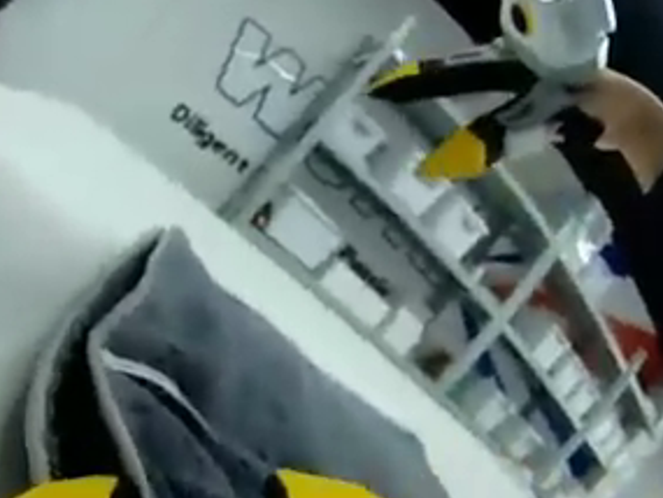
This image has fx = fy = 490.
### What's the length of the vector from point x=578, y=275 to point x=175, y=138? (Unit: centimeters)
~264.8 cm

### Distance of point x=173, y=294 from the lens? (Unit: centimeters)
About 28.2 cm from the camera.

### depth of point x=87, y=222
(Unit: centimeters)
Point x=87, y=222 sits about 33.3 cm away.

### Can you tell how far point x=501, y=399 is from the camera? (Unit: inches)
It's roughly 122.2 in from the lens.

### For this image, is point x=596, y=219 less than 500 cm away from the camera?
Yes

